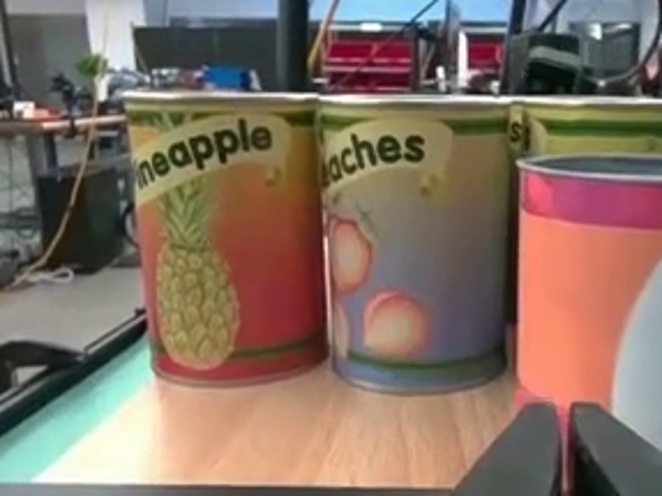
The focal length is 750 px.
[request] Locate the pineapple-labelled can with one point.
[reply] (640, 310)
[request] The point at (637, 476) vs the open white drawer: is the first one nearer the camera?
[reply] I can't spot any open white drawer.
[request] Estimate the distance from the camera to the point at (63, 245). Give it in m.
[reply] That's 4.84 meters.
